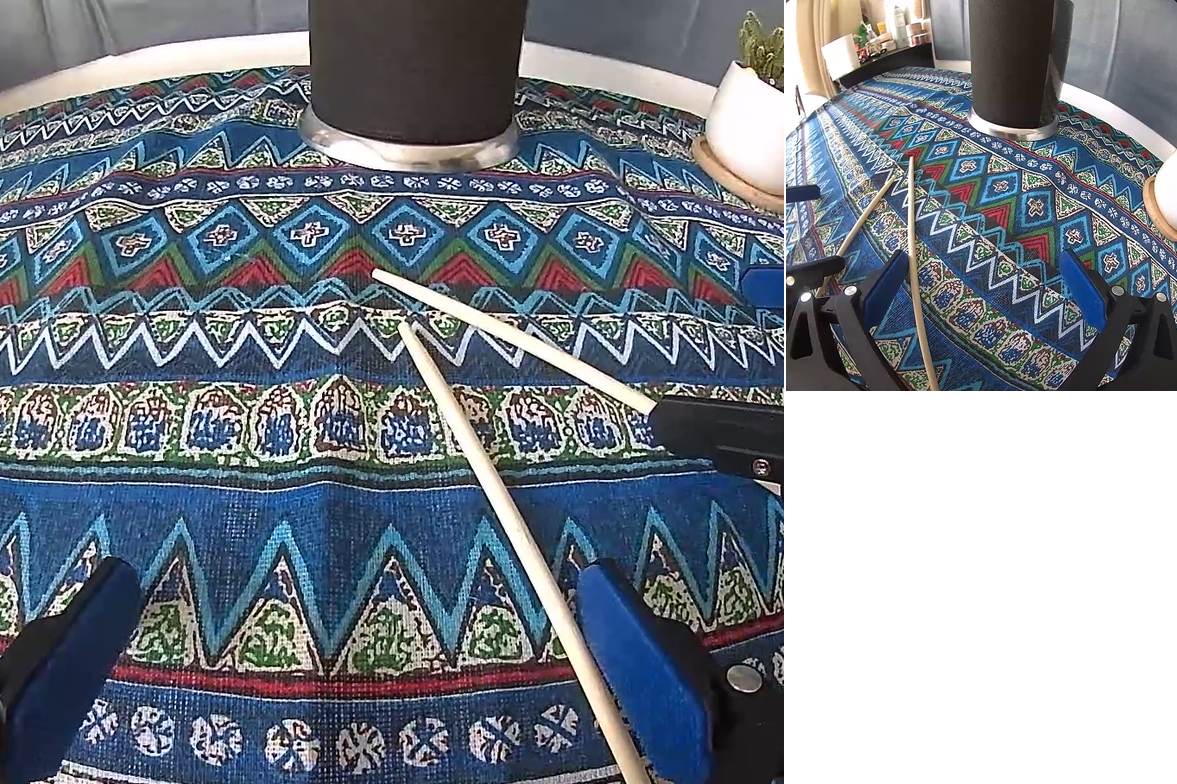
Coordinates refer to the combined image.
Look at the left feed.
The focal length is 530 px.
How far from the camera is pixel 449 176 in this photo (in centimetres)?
22.9

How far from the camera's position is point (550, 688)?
0.101 m

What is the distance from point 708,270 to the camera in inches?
8.05

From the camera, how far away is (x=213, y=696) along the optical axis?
0.096 m

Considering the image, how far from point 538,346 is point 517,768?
118 millimetres

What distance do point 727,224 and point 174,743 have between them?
31.4 centimetres

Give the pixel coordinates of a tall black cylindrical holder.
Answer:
(413,1)

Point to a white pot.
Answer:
(768, 113)

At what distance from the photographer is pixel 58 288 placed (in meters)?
0.171

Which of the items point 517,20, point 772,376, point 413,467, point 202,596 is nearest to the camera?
point 202,596

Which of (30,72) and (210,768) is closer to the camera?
(210,768)

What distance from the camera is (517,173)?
23.7 cm

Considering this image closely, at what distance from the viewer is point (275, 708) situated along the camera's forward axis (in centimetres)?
9.5

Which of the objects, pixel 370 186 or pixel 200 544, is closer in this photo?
pixel 200 544

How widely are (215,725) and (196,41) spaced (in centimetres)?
50.5

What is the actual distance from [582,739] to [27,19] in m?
0.629

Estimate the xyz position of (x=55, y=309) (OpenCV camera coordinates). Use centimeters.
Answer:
(-12.1, -3.2, 16.4)

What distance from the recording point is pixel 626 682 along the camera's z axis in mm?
81

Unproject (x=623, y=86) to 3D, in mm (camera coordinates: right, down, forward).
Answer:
(224, -291, 413)
